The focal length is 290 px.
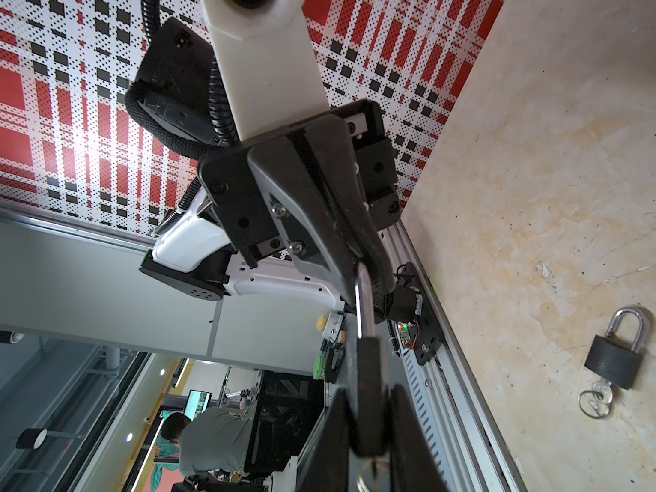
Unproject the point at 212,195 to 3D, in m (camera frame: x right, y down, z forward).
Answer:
(-0.054, -0.023, 0.147)

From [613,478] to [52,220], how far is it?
1.086 metres

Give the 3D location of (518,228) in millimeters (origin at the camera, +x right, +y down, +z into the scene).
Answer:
(247, -21, 341)

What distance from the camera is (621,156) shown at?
0.239 meters

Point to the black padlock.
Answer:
[368, 379]

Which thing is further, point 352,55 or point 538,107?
point 352,55

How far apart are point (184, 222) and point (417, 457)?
0.360m

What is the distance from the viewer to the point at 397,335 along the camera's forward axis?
1.887 ft

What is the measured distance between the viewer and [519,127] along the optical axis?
15.02 inches

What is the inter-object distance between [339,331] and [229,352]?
1.354 feet

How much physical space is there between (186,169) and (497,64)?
691 millimetres

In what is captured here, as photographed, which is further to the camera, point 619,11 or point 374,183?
point 619,11

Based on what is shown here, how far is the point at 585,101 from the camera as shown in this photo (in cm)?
28.9

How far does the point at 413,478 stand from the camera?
0.055m

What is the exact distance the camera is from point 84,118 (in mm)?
676

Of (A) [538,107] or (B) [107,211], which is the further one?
(B) [107,211]

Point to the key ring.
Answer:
[368, 478]

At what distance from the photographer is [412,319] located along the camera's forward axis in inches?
19.63

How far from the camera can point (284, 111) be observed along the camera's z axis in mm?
148
